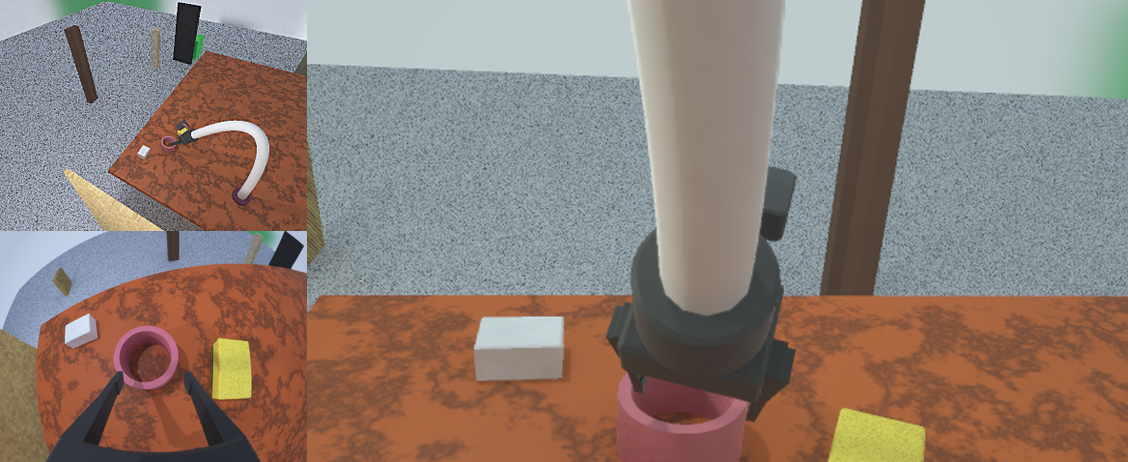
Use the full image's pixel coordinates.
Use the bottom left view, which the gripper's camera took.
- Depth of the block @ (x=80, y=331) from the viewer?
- 22.3cm
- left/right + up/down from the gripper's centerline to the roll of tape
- Left: 2.8cm; up: 2.5cm
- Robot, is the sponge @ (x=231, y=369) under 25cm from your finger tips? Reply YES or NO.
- YES
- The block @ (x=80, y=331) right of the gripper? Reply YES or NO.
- NO
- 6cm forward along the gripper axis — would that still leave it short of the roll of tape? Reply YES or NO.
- YES
